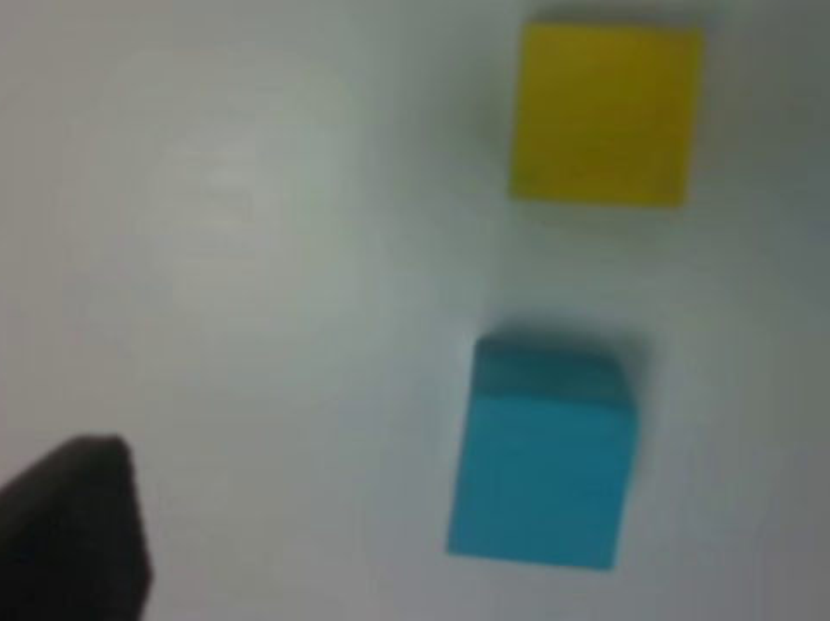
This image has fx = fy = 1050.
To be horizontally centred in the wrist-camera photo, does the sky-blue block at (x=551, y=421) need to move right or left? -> Left.
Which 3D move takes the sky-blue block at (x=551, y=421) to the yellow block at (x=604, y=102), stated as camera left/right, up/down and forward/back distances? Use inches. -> Right 0.4 inches, up 2.9 inches, back 0.5 inches.
